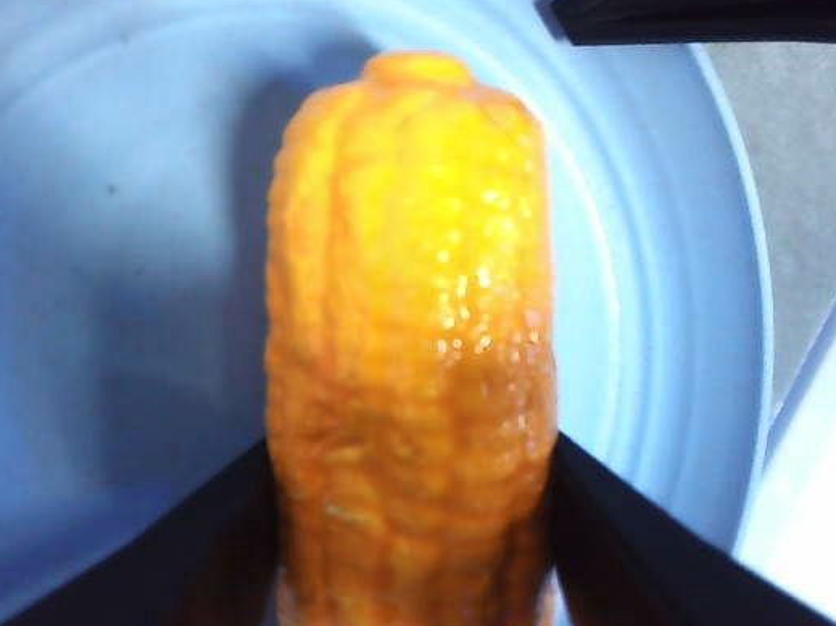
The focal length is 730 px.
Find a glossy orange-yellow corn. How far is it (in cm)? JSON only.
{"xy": [411, 399], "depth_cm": 10.5}
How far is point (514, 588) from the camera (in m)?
0.103
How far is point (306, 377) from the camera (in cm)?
10.8
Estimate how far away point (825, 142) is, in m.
0.314
